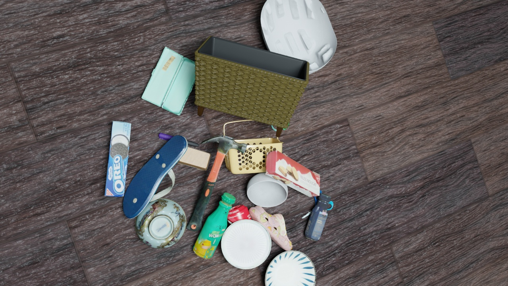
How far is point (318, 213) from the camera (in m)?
1.23
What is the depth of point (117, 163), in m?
1.08
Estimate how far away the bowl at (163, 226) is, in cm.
111.4
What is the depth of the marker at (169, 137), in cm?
118.1
